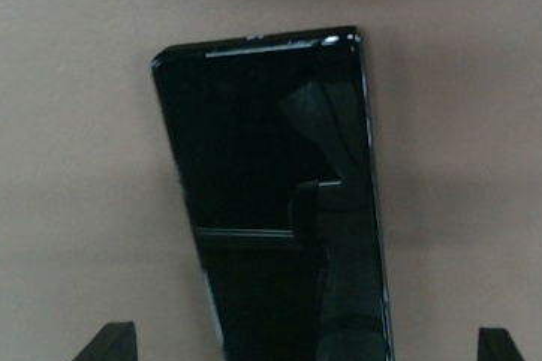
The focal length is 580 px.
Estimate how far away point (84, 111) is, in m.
0.21
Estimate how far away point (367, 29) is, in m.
0.20
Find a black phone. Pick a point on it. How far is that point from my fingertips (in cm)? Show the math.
Where the fingertips would meet: pixel (313, 340), depth ~ 16.4 cm
Black phone: pixel (265, 111), depth ~ 19.9 cm
Forward = object depth - fingertip depth = 19.9 - 16.4 = 3.5 cm
Right of the fingertips ~ -1.8 cm
Down from the fingertips ~ -6.6 cm
Straight-line distance = sqrt(forward**2 + right**2 + down**2) = sqrt(3.5**2 + (-1.8)**2 + (-6.6)**2) = 7.7 cm
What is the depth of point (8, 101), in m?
0.20
